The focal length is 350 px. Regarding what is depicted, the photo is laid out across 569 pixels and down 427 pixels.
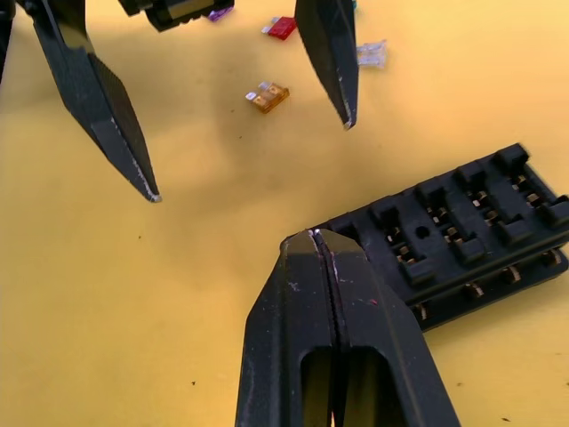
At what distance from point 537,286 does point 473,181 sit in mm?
47

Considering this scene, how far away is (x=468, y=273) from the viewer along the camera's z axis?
0.351ft

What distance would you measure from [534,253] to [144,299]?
14.7cm

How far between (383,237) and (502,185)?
0.141 ft

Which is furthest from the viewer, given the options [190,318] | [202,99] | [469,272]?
[202,99]

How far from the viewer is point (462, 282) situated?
10.8 cm

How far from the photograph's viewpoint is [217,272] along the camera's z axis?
5.77 inches

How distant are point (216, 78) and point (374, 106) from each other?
0.094 metres

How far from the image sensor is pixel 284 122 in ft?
0.589

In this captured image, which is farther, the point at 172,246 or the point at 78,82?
the point at 172,246

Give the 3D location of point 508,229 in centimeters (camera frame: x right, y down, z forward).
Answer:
(6.9, 0.5, 10.5)

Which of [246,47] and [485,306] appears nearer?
[485,306]

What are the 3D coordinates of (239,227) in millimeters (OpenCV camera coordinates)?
(-21, 7, 155)

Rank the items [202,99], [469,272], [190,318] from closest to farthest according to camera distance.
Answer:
[469,272]
[190,318]
[202,99]

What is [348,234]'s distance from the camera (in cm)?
12.5

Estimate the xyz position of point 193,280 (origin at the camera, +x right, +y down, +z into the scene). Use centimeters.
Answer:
(-3.9, 2.9, 14.6)

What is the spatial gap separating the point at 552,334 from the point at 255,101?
0.525ft

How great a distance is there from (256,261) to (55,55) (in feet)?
0.331

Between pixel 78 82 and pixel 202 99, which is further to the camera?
pixel 202 99

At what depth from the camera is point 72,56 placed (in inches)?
4.19

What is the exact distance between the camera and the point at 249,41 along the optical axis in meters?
0.213

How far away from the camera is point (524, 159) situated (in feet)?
0.372

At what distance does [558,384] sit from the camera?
0.109 metres
